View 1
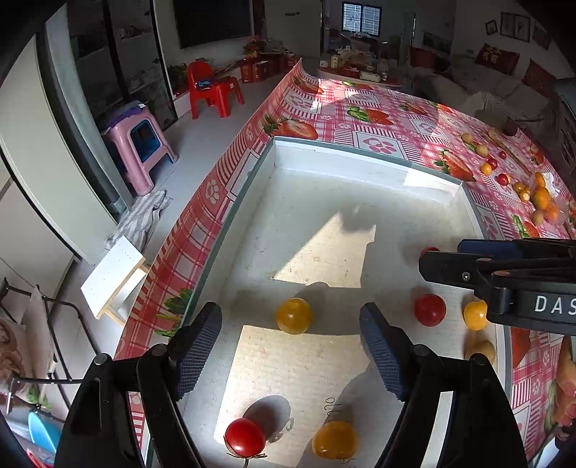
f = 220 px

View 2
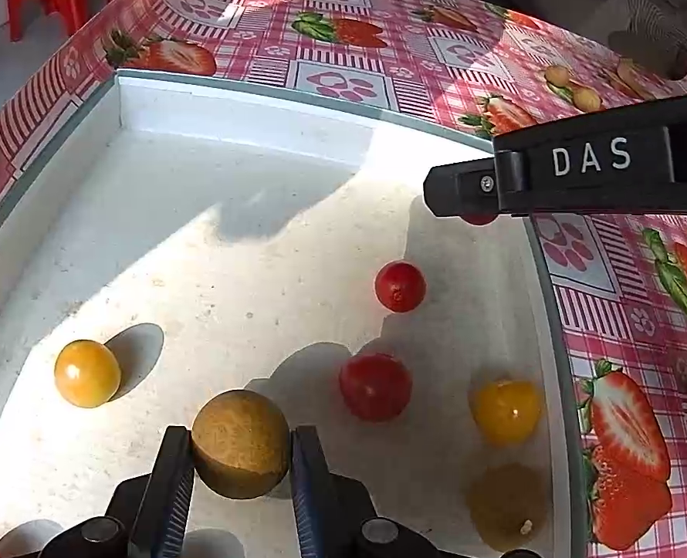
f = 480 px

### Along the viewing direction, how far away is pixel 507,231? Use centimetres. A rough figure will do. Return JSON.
{"result_cm": 22}

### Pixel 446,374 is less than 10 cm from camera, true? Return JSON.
{"result": false}

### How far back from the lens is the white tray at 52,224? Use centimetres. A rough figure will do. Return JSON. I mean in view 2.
{"result_cm": 18}

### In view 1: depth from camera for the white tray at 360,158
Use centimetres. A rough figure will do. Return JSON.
{"result_cm": 20}

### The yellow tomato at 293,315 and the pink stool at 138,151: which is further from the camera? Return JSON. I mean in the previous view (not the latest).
{"result": "pink stool"}

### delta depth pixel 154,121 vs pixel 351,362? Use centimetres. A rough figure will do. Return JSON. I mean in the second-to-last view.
{"result_cm": 85}

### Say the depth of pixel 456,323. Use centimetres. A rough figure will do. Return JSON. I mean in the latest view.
{"result_cm": 19}

